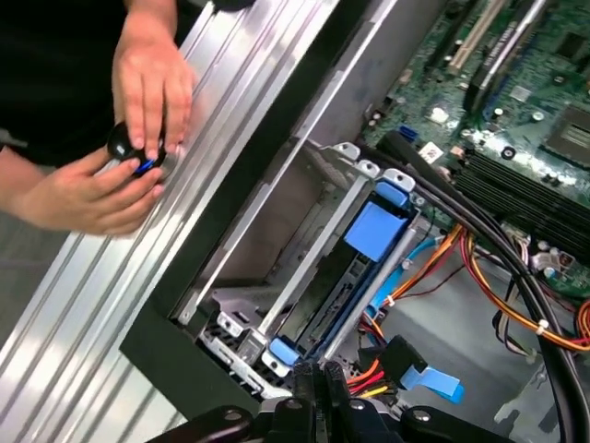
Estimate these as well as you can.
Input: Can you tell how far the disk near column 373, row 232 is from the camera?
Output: Approximately 7.7in.
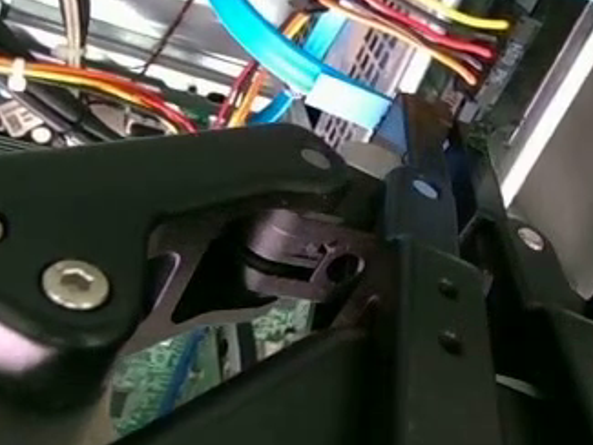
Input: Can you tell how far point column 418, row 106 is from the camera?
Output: Approximately 5.8in.
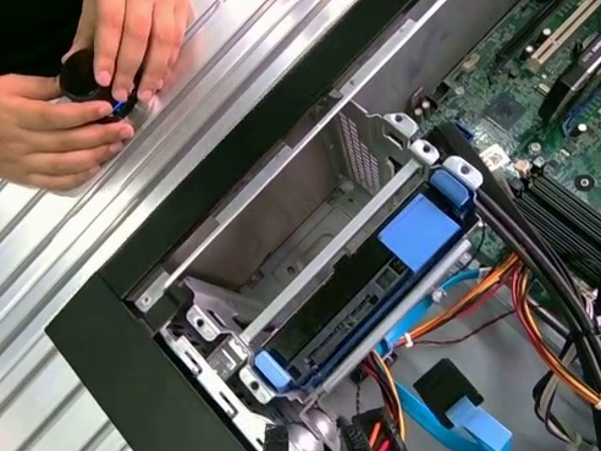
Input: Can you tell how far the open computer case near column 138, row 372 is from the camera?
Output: Approximately 7.6in.
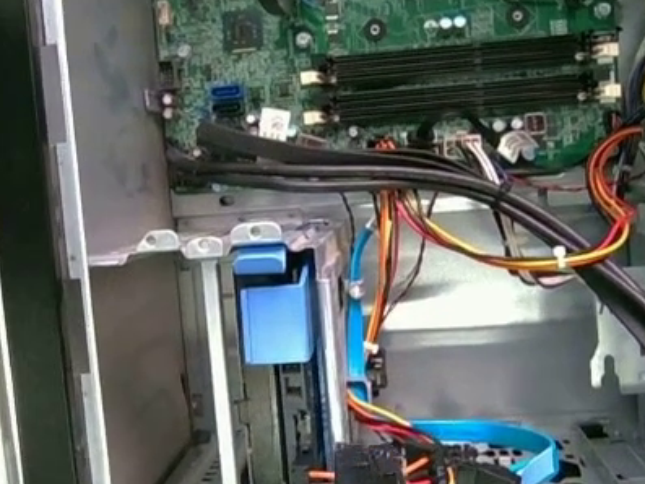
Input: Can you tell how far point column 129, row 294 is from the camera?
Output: Approximately 12.0in.
